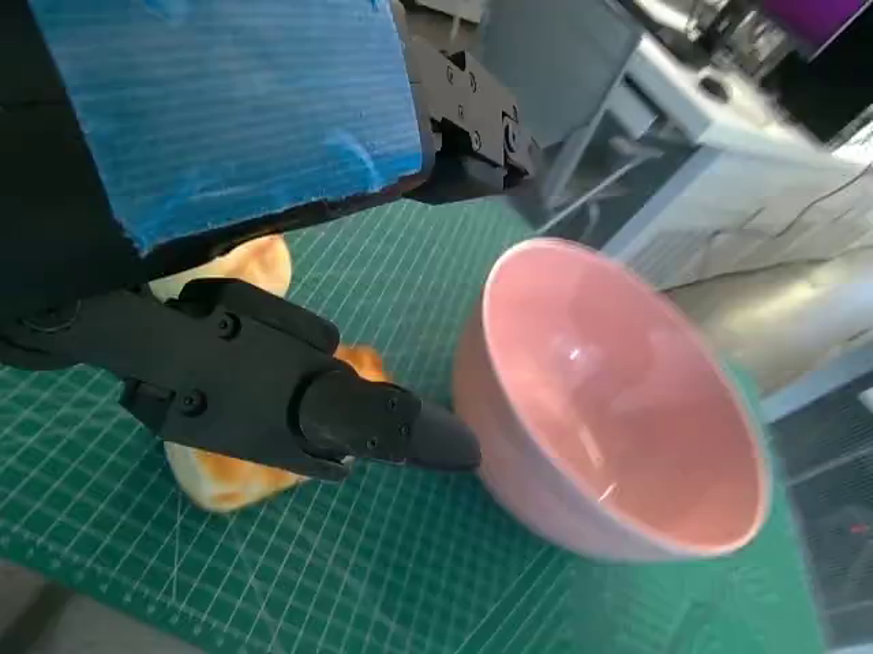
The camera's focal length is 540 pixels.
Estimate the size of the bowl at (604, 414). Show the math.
Physical size ≈ 16.5 cm
Edges: (493, 267), (693, 557)
Size in pixels = √((693 - 493)² + (557 - 267)²) = 352 px
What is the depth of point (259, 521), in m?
0.244
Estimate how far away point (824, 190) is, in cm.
137.0
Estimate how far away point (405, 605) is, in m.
0.255
